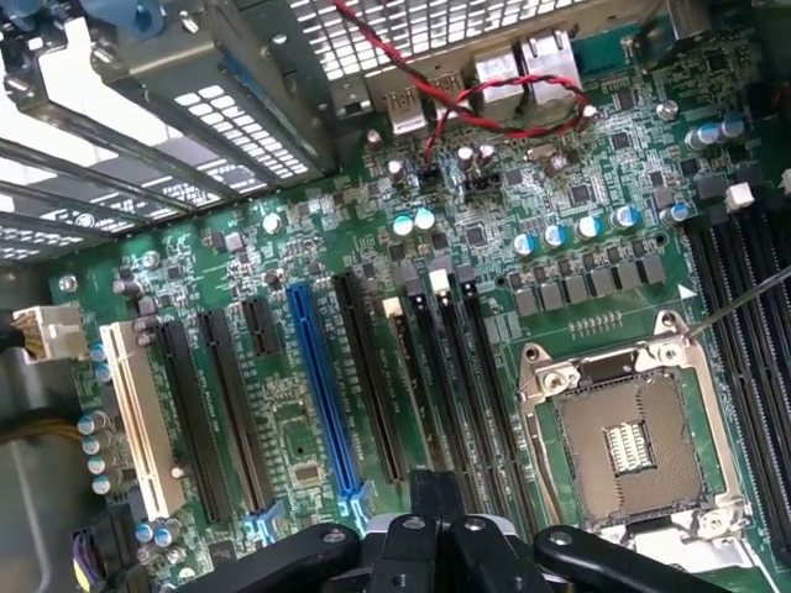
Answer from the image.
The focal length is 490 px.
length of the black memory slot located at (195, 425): 8.9 cm
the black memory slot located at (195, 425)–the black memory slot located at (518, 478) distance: 14.0 cm
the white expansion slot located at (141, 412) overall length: 8.6 cm
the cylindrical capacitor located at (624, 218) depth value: 19.2 cm
